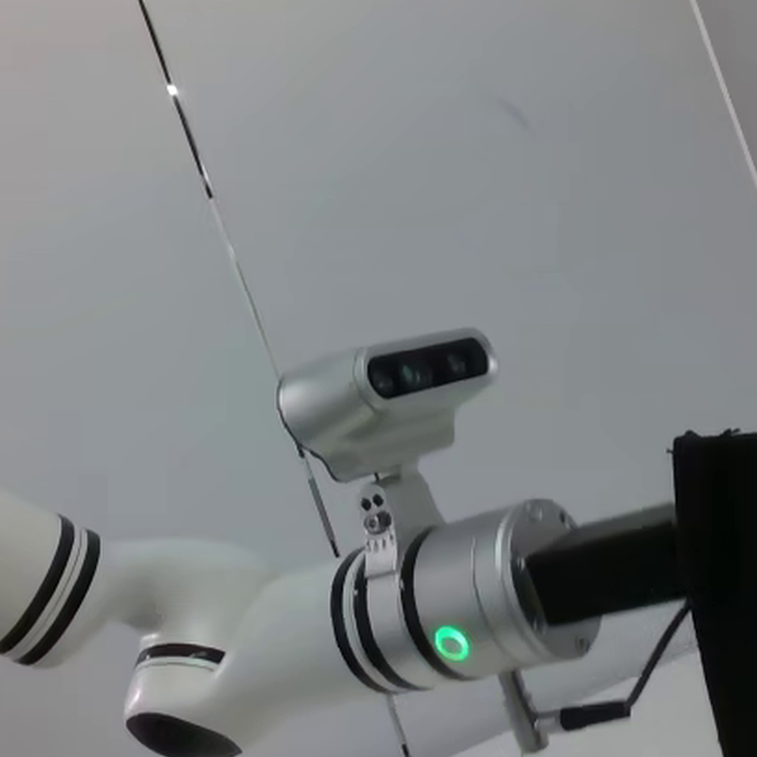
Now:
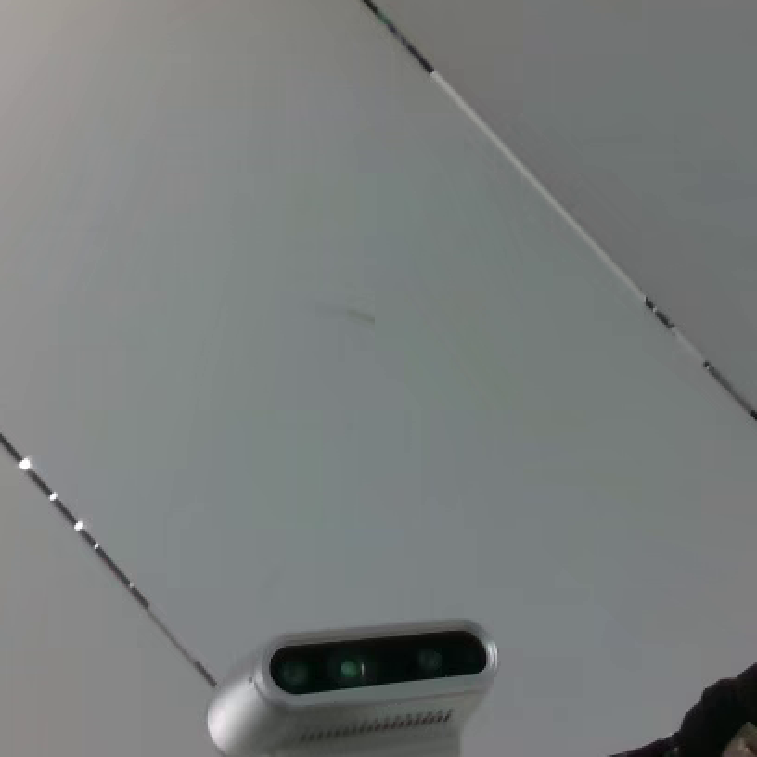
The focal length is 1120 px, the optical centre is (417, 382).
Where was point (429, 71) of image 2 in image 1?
out of view
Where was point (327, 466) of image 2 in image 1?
[435, 223]
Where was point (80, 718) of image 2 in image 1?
[149, 340]
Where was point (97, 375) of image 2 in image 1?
[271, 58]
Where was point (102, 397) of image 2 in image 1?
[269, 79]
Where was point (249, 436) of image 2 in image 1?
[380, 168]
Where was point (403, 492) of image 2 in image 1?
[490, 273]
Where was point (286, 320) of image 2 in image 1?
[451, 81]
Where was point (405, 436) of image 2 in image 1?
[511, 227]
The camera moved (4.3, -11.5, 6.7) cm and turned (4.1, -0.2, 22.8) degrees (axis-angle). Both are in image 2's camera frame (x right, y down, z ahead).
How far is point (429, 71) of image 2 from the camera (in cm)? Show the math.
Match in image 1: out of view, so can't triangulate
Depth ≈ 83.6 cm
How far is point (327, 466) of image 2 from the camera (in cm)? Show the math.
Match in image 1: (435, 223)
Lens distortion: small
Without the rotation = (435, 223) rotated by (-4.1, 0.2, -22.8) degrees = (392, 307)
Shift in y = 307 − 466 = -159 px
Pixels from centre = 307 − 382 = -75 px
Depth = (focal length × move down − pixels from centre × move ahead) ÷ shift = (1120 × (-11.5) − (-75) × 6.7) ÷ (-159) = (-12880 − (-502.5)) ÷ (-159) = -12377.5 ÷ (-159) = 77.8 cm
